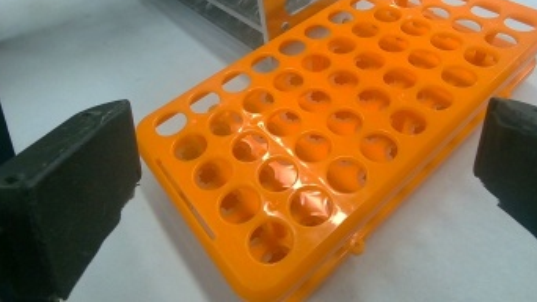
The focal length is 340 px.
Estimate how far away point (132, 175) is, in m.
0.085
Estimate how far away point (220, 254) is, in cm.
13.9
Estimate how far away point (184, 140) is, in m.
0.183
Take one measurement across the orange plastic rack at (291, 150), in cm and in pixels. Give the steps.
True span ~ 12.7 cm
Edge pixels: (303, 23), (414, 188)
Apparent span = sqrt((414 - 303)**2 + (188 - 23)**2) = 199 px
